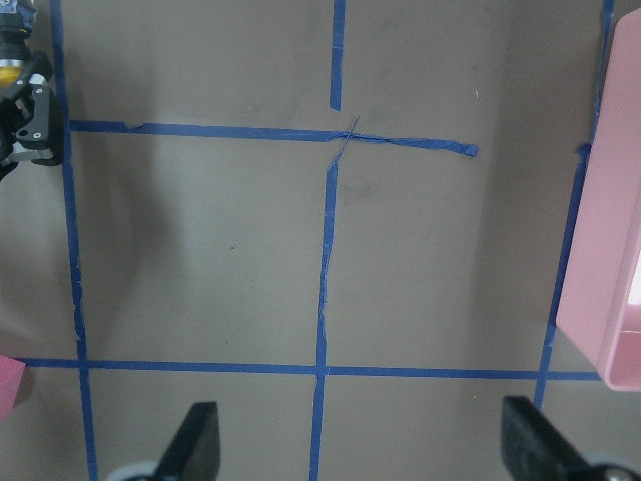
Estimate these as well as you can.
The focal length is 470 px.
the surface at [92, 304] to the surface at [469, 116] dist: 401 mm
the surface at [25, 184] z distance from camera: 426 mm
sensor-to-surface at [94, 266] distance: 447 mm
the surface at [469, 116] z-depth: 423 mm
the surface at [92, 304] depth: 456 mm
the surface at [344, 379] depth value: 484 mm
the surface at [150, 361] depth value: 473 mm
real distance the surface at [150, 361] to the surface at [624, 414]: 511 mm
